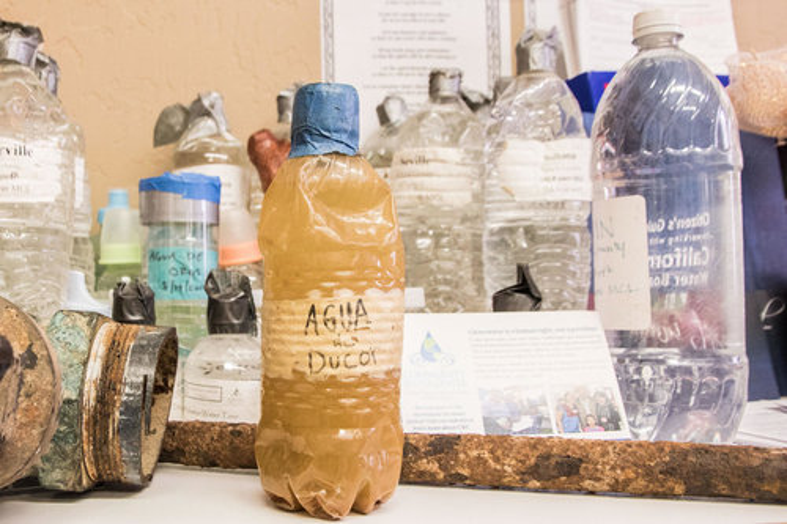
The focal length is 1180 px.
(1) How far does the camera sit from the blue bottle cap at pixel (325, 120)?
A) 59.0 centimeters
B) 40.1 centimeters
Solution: A) 59.0 centimeters
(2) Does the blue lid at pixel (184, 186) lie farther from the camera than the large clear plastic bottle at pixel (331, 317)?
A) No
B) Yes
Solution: B) Yes
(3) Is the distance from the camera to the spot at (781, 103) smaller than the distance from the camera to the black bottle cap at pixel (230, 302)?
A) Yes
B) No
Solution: B) No
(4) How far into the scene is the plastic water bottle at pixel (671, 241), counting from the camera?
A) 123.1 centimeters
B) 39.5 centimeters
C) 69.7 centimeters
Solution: C) 69.7 centimeters
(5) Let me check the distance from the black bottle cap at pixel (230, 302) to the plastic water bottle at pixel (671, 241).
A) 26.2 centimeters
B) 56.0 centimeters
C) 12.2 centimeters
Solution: A) 26.2 centimeters
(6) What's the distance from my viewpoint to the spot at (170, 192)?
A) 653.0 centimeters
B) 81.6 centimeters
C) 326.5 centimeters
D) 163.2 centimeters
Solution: B) 81.6 centimeters
